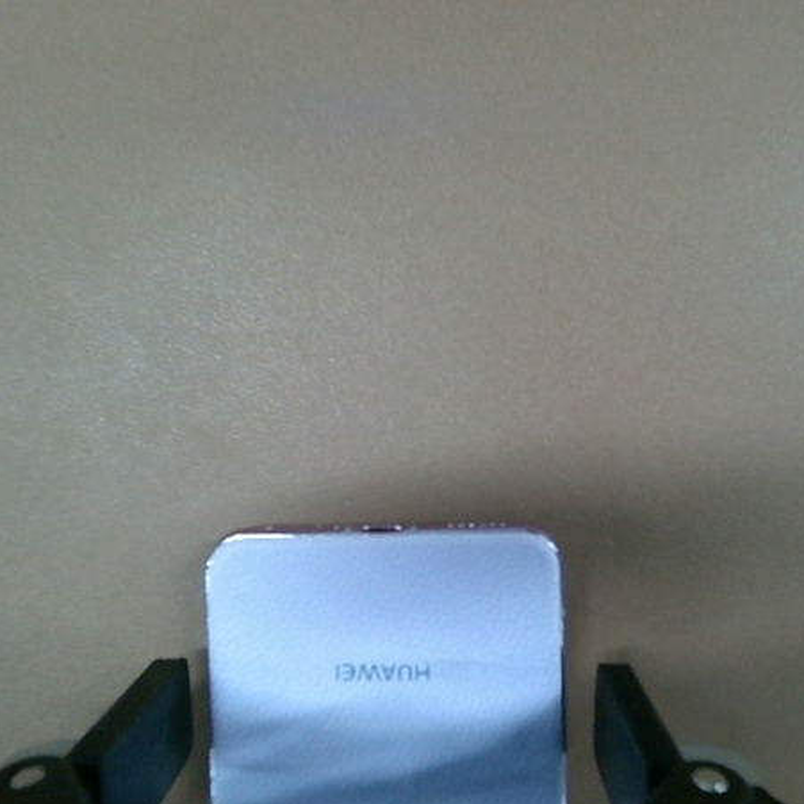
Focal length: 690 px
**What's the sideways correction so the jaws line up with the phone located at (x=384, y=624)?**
Left: 0.002 metres.

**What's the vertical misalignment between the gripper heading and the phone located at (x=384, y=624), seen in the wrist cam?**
Up: 0.022 metres.

